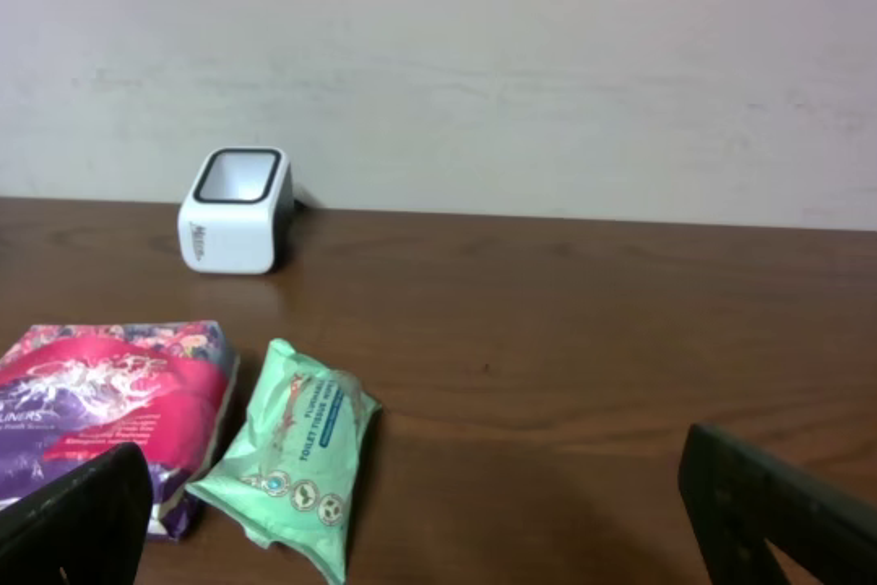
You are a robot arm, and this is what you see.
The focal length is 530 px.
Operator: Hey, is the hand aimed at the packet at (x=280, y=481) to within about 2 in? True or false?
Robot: false
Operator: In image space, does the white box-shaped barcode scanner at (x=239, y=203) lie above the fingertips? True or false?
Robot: True.
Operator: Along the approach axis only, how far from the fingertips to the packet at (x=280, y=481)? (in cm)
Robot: Something like 11.2 cm.
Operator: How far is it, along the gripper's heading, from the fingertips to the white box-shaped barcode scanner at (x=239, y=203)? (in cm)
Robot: Approximately 38.1 cm.
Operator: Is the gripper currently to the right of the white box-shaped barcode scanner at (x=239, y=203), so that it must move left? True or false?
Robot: true
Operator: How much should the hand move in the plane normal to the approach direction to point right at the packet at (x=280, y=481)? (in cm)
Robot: The sideways and vertical offset from the gripper's axis to the packet at (x=280, y=481) is 5.7 cm to the left and 11.1 cm down.
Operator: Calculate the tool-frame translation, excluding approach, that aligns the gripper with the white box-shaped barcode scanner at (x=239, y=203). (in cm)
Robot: It's 14.7 cm to the left and 5.2 cm down.
